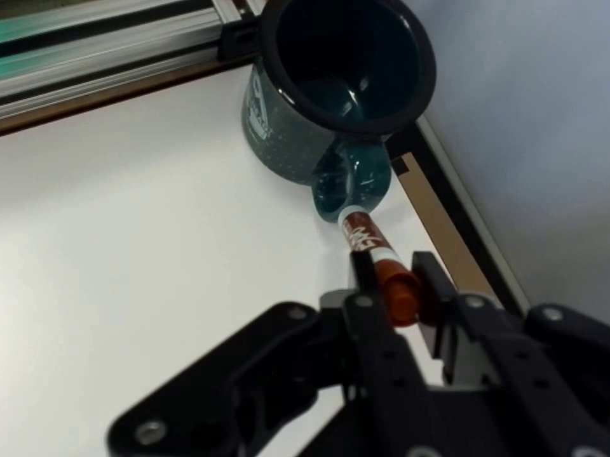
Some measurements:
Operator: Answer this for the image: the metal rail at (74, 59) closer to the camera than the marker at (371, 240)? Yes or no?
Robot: no
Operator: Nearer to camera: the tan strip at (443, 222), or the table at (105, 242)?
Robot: Should be the table.
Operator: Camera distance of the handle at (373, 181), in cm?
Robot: Estimated at 25.6 cm.
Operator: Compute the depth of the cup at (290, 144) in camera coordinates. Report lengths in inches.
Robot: 10.7 in or so.
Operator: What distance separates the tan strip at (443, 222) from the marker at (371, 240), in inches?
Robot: Straight line: 44.2 in.
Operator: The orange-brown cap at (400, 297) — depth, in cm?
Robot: The camera is 14.7 cm from the orange-brown cap at (400, 297).
